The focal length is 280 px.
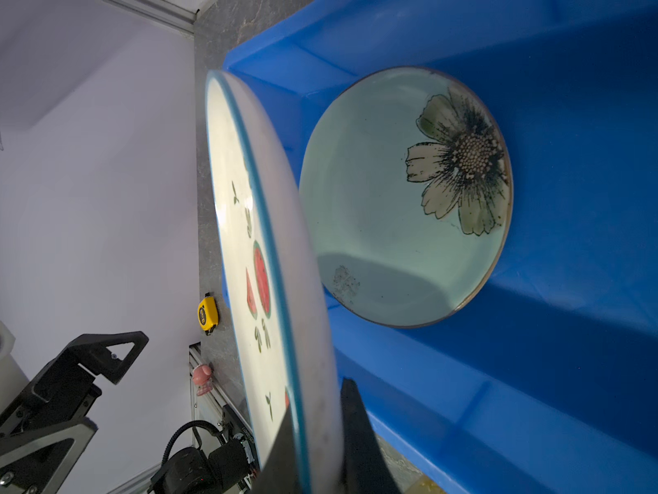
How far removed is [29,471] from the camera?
0.223m

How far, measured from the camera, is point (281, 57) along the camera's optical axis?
0.758 ft

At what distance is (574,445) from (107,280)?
73.4 centimetres

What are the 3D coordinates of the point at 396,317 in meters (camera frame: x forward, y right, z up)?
(0.232, 0.056, -0.054)

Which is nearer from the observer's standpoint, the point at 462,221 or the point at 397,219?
the point at 462,221

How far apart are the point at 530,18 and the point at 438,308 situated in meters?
0.175

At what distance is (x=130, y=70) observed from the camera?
542mm

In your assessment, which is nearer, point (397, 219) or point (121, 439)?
point (397, 219)

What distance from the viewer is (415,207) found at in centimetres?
22.4

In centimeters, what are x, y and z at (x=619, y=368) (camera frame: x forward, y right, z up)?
(16.0, 16.2, -6.3)

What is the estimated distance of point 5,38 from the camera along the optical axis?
427mm

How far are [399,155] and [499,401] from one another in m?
0.180

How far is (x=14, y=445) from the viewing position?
8.29 inches

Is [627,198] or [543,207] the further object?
[543,207]

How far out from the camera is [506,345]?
0.199 meters

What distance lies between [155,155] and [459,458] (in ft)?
2.285

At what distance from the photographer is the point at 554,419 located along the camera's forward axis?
0.179 metres
